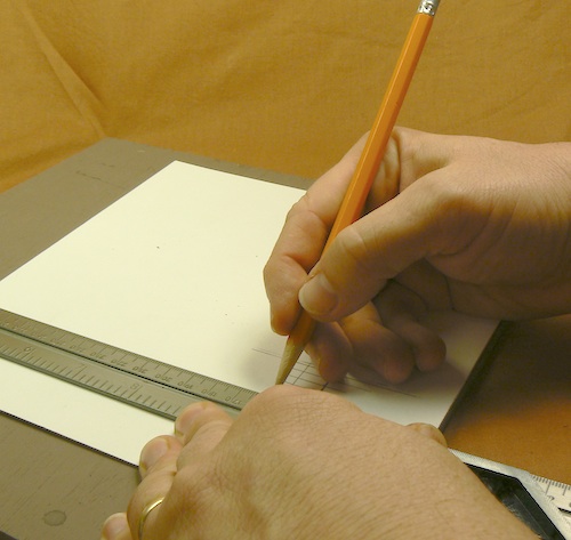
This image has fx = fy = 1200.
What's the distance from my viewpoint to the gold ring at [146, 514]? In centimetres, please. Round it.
The distance from the camera to the gold ring at [146, 514] is 35 centimetres.
